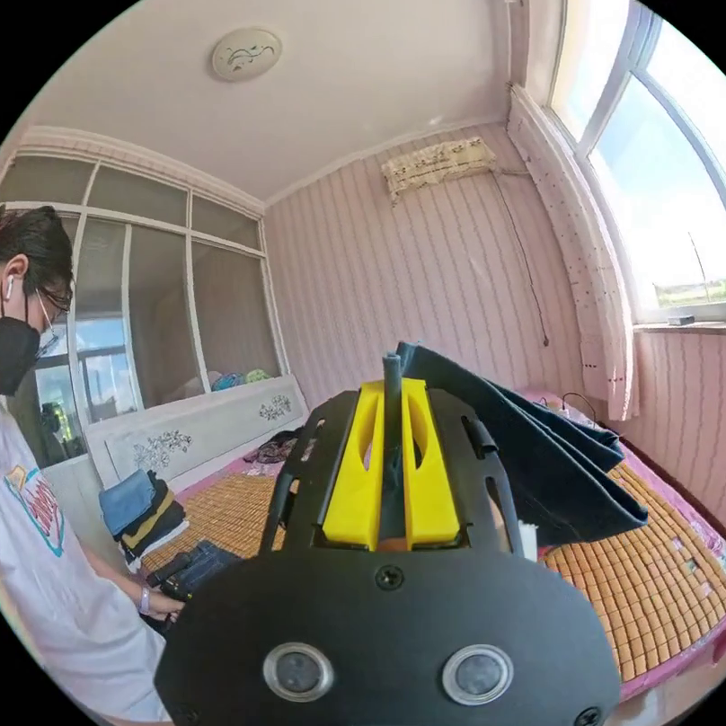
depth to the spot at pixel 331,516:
6 cm
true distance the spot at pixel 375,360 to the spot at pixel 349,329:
37 cm
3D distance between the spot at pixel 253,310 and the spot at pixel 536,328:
255 cm
